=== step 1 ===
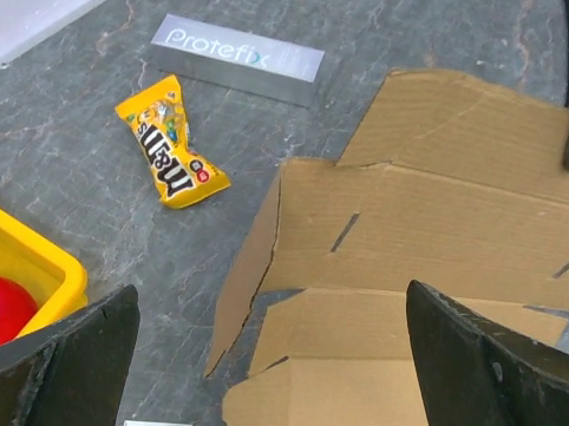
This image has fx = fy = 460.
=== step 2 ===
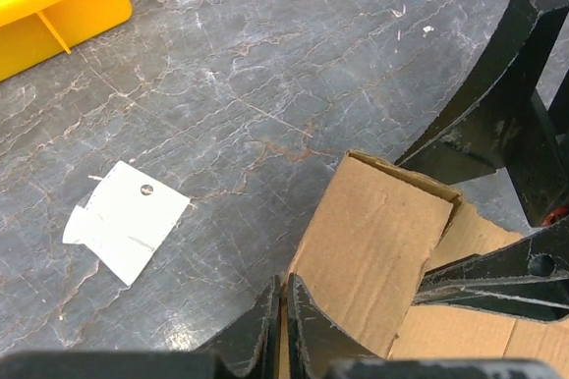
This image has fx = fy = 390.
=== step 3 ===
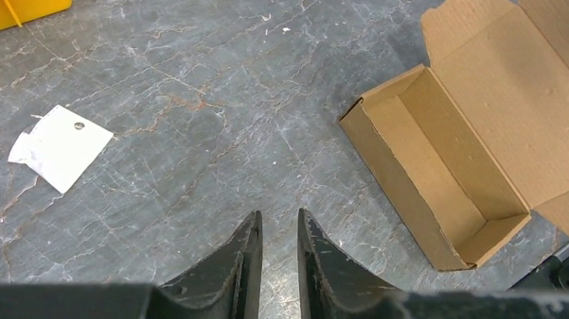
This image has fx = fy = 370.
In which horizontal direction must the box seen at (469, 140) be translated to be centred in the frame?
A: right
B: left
B
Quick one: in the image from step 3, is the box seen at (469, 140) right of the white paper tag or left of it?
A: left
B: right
B
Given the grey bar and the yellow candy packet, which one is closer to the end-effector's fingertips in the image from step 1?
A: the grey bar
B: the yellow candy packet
B
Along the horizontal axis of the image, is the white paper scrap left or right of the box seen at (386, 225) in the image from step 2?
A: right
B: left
B
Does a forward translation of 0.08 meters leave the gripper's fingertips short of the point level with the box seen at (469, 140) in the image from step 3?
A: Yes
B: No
A
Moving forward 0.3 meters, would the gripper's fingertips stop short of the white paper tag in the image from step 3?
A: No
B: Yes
A
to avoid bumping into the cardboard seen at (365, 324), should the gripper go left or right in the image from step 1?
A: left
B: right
A
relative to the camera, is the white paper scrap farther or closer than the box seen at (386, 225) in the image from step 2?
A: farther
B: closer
A
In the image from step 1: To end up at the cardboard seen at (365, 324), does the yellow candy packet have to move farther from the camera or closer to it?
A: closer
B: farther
A
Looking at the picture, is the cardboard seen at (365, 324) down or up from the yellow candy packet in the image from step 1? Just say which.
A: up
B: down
B
